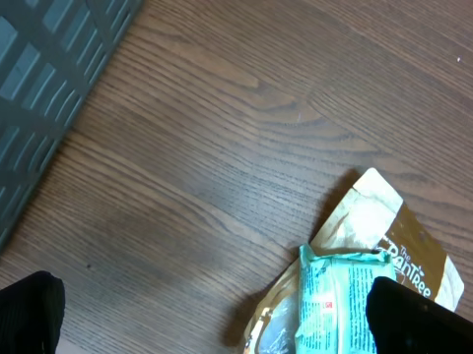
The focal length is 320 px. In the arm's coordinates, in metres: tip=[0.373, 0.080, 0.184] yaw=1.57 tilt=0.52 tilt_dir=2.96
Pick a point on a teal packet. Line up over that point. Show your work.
Teal packet: pixel (337, 275)
Going straight down, the gripper lands at: (190, 226)
Offset right in the image ≈ 0.114 m
Offset up in the image ≈ -0.035 m
Image right, in the arm's axes = (cos(yaw), sin(yaw)) = (cos(1.57), sin(1.57)) = (0.001, 1.000)
Image up, in the arm's axes = (-sin(yaw), cos(yaw)) = (-1.000, 0.001)
Move = offset right × image right + offset up × image up = 0.114 × (0.001, 1.000) + (-0.035) × (-1.000, 0.001) = (0.035, 0.114) m
New position = tip + move = (0.373, 0.080) + (0.035, 0.114) = (0.408, 0.194) m
Length of the move = √(0.035² + 0.114²) = 0.119 m
Lined up before the move (within 0.02 m)? 0.119 ≥ 0.02, so no
